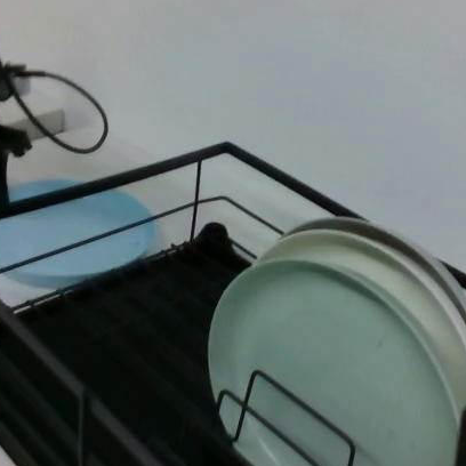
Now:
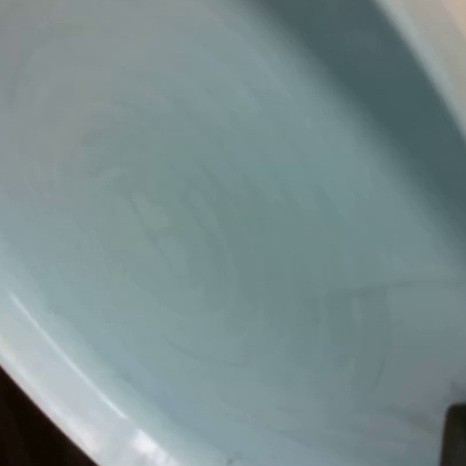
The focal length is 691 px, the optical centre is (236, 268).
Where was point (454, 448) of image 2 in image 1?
on the gripper
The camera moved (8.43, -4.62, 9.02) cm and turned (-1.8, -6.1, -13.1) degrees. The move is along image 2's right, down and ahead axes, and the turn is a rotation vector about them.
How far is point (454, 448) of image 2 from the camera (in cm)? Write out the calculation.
Match in image 1: it moves with the camera, so can't triangulate
Estimated depth ≈ 10.9 cm
